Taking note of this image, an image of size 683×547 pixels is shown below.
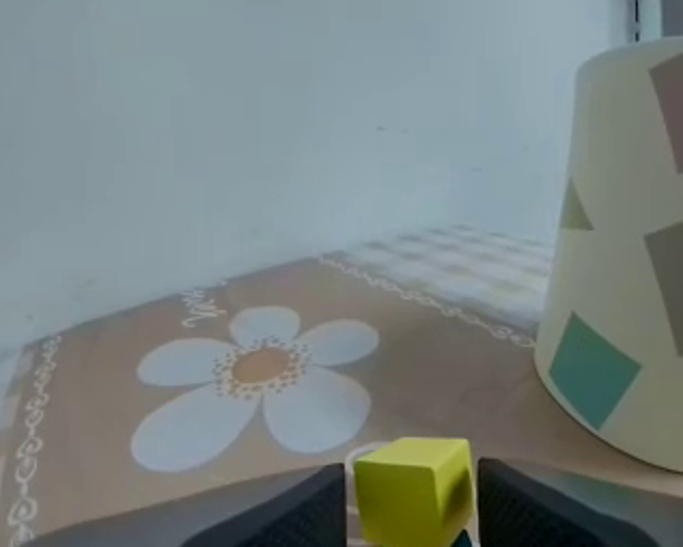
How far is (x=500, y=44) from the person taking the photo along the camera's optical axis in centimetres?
61.2

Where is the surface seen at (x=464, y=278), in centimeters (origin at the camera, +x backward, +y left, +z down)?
(-34.4, -13.6, 0.5)

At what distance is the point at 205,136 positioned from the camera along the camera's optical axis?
357mm

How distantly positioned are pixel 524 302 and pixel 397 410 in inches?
7.35

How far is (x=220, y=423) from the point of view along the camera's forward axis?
0.170m

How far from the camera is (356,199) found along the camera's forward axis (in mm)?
496

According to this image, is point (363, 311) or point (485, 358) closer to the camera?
point (485, 358)

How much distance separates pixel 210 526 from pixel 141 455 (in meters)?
0.131

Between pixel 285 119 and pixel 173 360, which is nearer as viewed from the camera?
pixel 173 360

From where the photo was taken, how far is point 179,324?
0.289 metres

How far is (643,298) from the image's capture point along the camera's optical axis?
96mm

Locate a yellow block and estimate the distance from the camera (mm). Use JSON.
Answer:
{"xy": [412, 496], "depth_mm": 93}

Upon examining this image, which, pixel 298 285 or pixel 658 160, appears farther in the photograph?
pixel 298 285

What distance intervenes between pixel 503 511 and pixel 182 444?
15.7cm

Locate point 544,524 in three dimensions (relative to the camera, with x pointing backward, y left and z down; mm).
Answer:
(-50, -42, 56)

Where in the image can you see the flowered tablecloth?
(48, 418)

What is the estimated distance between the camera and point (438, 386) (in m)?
0.181

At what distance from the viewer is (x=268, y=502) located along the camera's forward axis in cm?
6.6

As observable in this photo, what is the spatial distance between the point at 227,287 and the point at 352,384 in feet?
0.741
